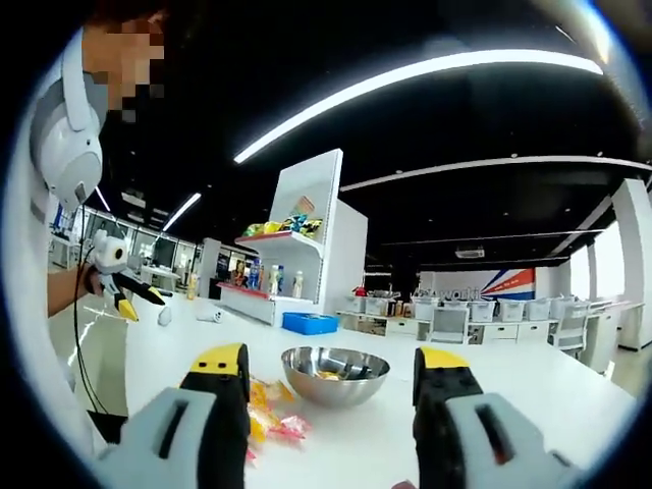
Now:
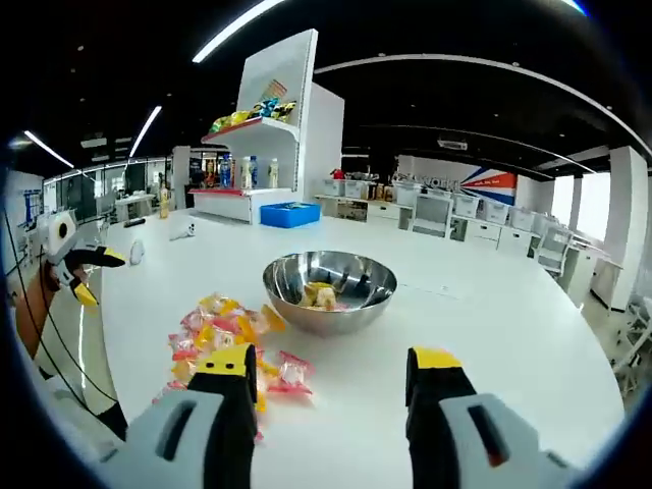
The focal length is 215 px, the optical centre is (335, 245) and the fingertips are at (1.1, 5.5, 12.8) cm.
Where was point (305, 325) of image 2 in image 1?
[310, 393]
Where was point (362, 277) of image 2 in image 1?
[363, 367]
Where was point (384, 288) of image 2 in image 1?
[381, 374]
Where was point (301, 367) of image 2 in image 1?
[300, 420]
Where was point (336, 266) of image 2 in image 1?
[342, 358]
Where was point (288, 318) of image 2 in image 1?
[297, 388]
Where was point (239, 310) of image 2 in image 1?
[255, 380]
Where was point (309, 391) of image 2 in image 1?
[304, 438]
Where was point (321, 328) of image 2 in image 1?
[324, 395]
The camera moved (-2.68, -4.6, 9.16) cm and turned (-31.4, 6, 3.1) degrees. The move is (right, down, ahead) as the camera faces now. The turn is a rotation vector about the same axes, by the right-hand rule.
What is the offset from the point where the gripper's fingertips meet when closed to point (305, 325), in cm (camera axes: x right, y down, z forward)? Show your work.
In image 1: (310, 393)
Lens distortion: too large to triangulate
Depth: about 25.4 cm
Right of the camera: about -3.9 cm
Down from the camera: about 10.0 cm
Offset = (right, down, depth) - fingertips = (-3.9, 10.0, 25.4) - (1.1, 5.5, 12.8) = (-5.0, 4.5, 12.6) cm
Between the fingers? no
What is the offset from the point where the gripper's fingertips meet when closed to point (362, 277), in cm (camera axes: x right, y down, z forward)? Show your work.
In image 1: (363, 367)
Lens distortion: too large to triangulate
Depth: about 36.3 cm
Right of the camera = (x - centre x) * depth / focal length = (362 - 335) * 36.3 / 215 = 4.6 cm
Down from the camera = (y - centre y) * depth / focal length = (277 - 245) * 36.3 / 215 = 5.4 cm
Offset = (right, down, depth) - fingertips = (4.6, 5.4, 36.3) - (1.1, 5.5, 12.8) = (3.5, -0.1, 23.5) cm
Between the fingers? no
